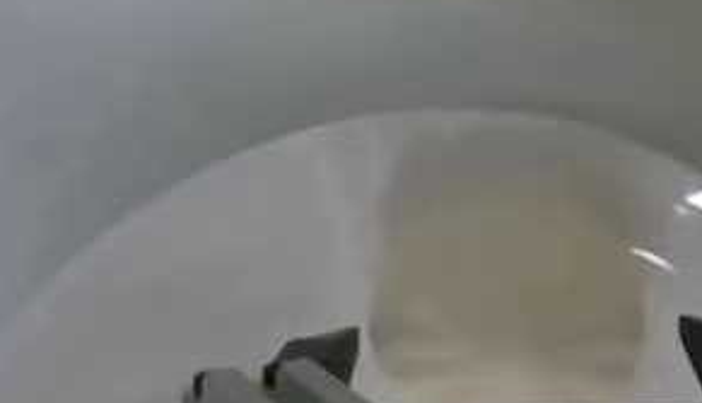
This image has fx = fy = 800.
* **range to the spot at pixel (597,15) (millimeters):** 249
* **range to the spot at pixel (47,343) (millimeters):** 234
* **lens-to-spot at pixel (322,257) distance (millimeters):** 237
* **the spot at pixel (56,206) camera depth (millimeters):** 253
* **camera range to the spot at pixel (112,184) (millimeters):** 252
